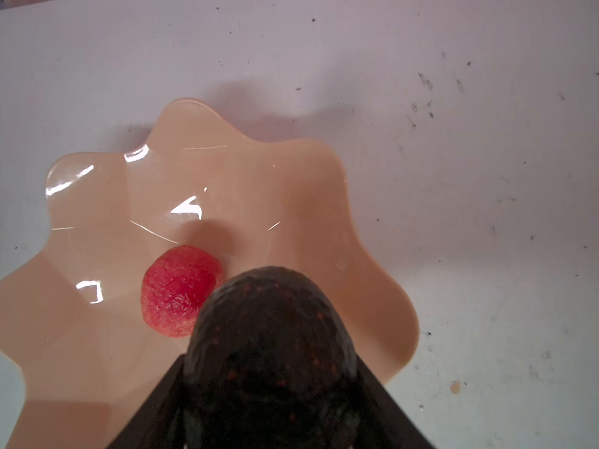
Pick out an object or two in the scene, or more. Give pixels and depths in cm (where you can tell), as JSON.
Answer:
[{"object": "peach bowl", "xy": [307, 186], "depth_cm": 16.1}, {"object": "dark avocado", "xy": [269, 350]}]

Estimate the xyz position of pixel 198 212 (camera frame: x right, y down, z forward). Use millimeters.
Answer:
(-83, -9, 194)

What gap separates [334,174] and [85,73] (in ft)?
0.951

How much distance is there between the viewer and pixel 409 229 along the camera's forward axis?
0.212 m

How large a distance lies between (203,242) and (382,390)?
16.4cm

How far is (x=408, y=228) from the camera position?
212 millimetres

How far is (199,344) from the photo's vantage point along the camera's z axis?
0.234 ft

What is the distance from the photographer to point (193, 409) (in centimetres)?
6.6

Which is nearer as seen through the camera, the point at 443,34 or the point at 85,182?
the point at 85,182

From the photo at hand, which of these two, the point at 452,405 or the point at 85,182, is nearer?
the point at 85,182

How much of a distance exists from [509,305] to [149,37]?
1.278ft

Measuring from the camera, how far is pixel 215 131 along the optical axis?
0.532 feet

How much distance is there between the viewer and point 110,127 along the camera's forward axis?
226mm

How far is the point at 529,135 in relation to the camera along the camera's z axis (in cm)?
22.6

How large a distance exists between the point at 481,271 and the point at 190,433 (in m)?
0.217

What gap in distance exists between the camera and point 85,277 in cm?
17.1

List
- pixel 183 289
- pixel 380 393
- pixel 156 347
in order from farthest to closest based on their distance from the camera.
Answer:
pixel 156 347 > pixel 183 289 > pixel 380 393

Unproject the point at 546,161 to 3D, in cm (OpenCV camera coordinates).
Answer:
(18.6, -4.6, 22.3)
